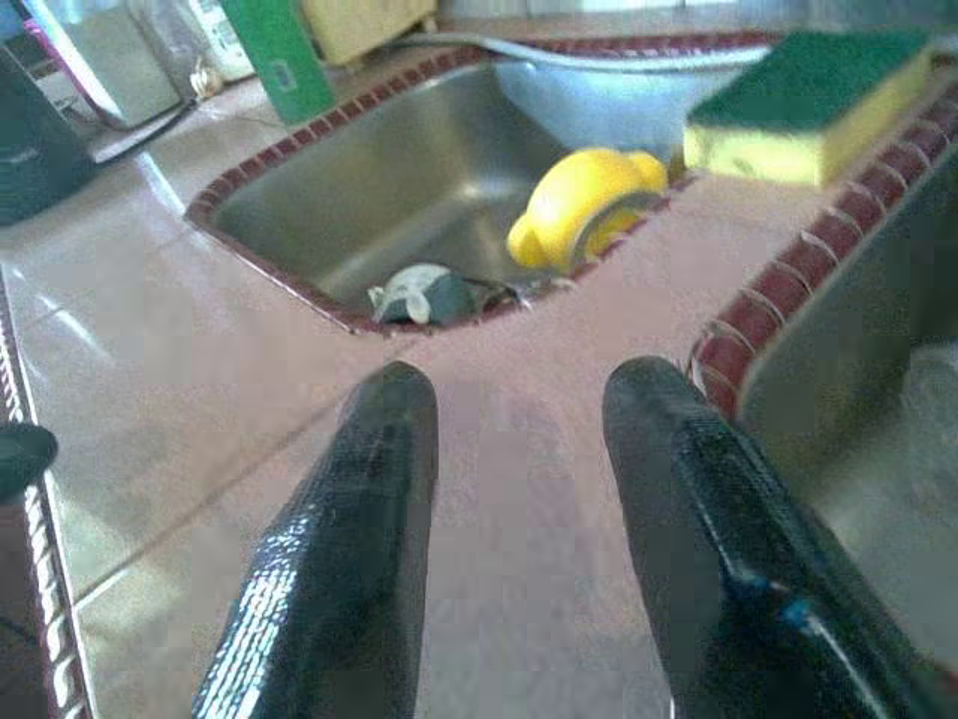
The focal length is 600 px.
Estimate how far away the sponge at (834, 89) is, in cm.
25.5
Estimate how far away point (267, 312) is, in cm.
30.4
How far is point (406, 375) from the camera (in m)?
0.100
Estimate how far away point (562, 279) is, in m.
0.249
